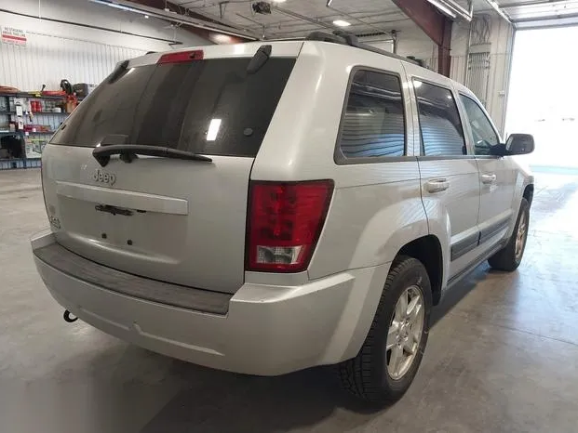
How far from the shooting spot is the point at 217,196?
4.97ft

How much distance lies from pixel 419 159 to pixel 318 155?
2.64 ft

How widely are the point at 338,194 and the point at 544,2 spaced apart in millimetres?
11650

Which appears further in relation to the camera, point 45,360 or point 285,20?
point 285,20

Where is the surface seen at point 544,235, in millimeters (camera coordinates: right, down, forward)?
(3360, 251, 5785)

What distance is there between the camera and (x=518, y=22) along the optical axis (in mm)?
12179

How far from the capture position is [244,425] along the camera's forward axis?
1.92 meters

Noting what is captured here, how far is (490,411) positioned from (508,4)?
11398 millimetres

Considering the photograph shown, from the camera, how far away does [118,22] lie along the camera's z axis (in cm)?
1390

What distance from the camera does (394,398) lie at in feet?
6.74

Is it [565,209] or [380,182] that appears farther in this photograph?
[565,209]

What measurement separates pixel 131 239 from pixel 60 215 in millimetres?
555

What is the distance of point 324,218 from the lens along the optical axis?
1529mm

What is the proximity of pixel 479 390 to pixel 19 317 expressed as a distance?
290 cm

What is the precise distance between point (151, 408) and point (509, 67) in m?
13.6

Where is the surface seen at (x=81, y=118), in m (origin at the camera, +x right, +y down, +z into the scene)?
(-1.02, -0.48, 2.16)

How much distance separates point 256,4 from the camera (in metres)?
11.3

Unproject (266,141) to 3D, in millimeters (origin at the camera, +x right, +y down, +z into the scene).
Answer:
(-76, -255, 1500)

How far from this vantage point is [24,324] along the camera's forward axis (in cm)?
288

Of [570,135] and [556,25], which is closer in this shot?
[556,25]

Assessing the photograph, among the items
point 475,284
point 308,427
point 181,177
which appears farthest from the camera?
point 475,284

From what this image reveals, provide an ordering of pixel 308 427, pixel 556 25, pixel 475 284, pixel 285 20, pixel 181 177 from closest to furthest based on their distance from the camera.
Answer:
pixel 181 177, pixel 308 427, pixel 475 284, pixel 556 25, pixel 285 20

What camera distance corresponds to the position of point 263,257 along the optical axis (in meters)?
1.49
